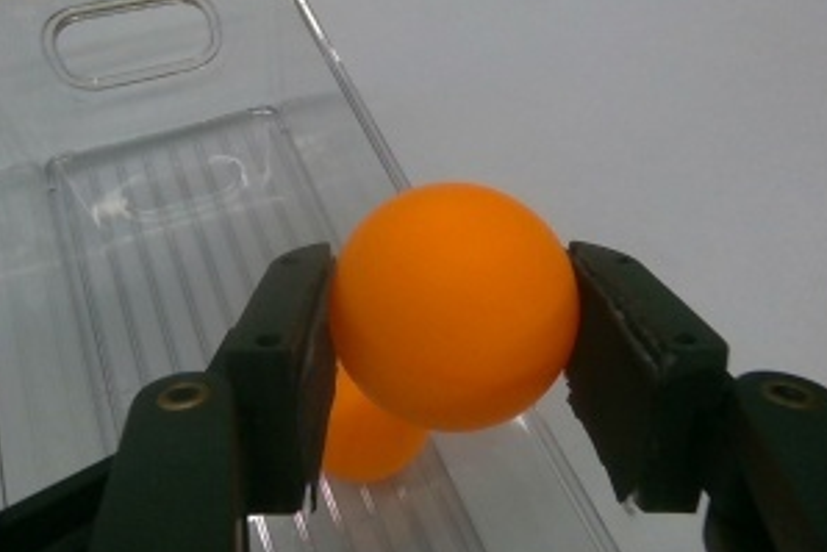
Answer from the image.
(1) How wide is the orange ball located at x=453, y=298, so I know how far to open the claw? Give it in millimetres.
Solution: 34
